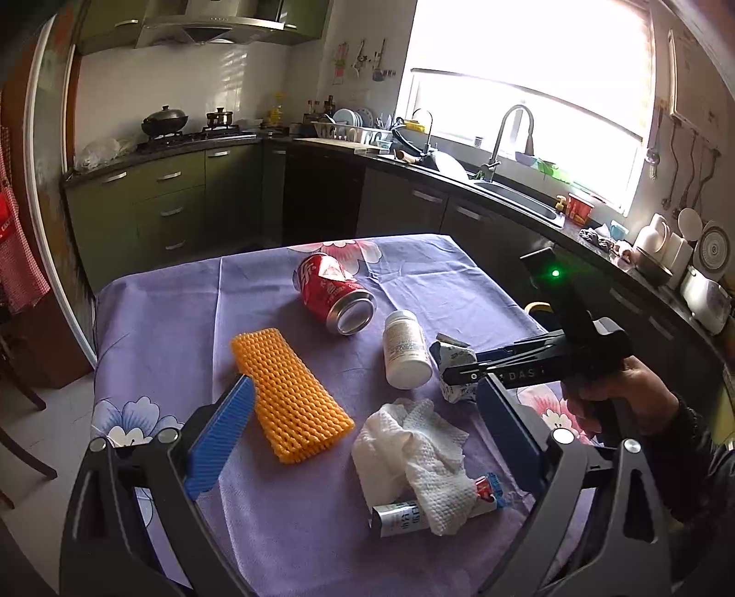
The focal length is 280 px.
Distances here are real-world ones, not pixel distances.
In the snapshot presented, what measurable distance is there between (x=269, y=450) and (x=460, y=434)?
180 mm

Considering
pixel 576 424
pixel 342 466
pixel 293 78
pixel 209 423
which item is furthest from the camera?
pixel 293 78

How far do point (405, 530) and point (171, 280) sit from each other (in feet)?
1.325

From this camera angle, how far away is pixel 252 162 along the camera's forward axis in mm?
1549

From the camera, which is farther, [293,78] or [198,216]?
[293,78]

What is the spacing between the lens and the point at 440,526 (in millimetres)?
151

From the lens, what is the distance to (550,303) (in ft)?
0.607

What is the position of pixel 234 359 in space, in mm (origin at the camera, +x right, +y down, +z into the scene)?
(-140, 64, 277)

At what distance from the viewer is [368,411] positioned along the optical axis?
0.851 ft

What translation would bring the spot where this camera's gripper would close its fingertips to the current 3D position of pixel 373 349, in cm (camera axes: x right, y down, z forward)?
(1.1, 2.2, 19.9)

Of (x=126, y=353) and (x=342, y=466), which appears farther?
(x=126, y=353)

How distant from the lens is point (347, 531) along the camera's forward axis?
0.533 ft

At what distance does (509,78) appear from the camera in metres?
1.004

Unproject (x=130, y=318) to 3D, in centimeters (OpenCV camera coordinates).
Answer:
(-30.0, 2.3, 26.8)

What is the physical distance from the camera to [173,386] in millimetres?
231

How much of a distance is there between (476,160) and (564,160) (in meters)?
0.487

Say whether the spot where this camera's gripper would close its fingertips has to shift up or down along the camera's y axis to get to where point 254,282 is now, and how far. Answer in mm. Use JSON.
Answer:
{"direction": "up", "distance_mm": 61}

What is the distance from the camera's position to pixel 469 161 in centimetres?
131.6

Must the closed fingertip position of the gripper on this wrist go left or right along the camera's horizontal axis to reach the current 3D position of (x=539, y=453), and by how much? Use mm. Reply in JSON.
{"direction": "right", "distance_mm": 52}

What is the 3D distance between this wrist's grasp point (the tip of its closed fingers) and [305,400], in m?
0.124

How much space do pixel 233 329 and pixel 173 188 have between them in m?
1.473

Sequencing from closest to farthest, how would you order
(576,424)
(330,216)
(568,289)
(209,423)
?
(209,423)
(568,289)
(576,424)
(330,216)

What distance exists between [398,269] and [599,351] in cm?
36.1

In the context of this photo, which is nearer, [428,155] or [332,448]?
[332,448]

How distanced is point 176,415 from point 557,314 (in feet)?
1.125

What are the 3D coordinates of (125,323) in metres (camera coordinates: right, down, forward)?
(-0.303, 0.029, 0.261)

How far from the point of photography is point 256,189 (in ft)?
5.533
